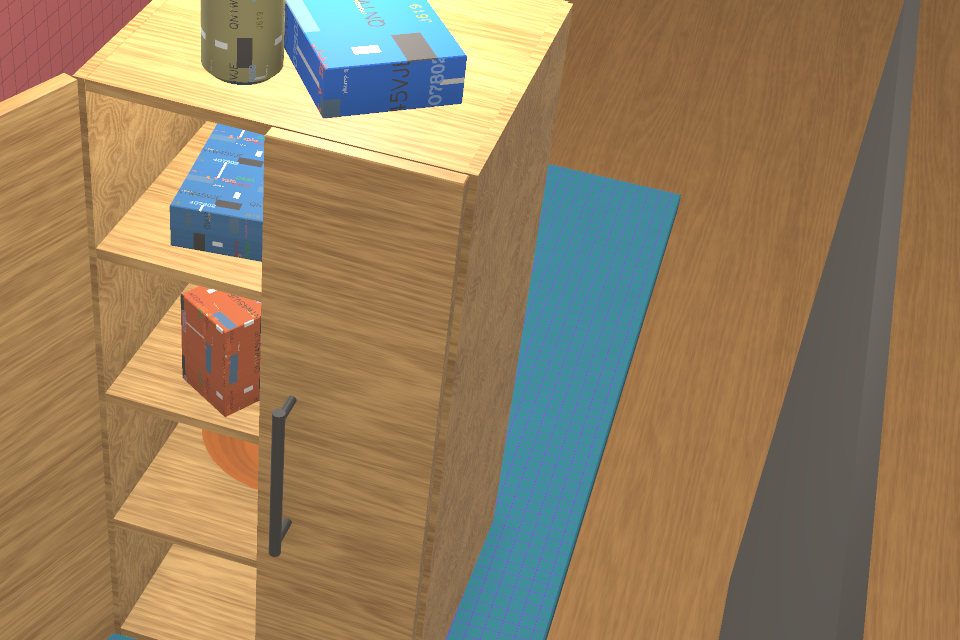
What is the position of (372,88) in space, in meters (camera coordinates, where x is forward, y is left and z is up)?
(1.153, 0.081, 0.174)

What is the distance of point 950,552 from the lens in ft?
9.458

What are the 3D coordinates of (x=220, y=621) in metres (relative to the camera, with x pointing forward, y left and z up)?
(1.577, 0.267, -0.310)

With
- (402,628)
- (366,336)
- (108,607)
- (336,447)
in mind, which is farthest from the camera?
(108,607)

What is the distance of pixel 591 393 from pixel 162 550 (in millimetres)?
588

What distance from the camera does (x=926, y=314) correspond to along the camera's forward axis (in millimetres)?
3468

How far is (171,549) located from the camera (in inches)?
64.83

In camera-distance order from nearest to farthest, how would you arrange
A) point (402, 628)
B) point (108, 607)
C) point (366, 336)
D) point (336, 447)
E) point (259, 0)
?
point (259, 0)
point (366, 336)
point (336, 447)
point (402, 628)
point (108, 607)

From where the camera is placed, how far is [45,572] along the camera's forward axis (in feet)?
4.635

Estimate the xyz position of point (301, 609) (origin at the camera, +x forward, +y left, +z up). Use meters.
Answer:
(1.436, 0.167, -0.271)

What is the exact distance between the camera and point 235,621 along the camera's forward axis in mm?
1579

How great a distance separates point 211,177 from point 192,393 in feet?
0.677

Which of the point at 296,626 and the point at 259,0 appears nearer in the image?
the point at 259,0

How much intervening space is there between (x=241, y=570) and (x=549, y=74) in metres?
0.653

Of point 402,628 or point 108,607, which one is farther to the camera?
point 108,607

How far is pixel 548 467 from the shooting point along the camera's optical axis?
5.974 ft

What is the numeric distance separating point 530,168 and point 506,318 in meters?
0.161

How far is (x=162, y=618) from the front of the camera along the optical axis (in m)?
1.573

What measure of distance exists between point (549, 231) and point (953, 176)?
2090 mm

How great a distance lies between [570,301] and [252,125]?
98.6cm

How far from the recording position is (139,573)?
157.1 centimetres

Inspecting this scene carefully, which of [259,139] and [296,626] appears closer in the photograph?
[259,139]

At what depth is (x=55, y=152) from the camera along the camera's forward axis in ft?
3.868
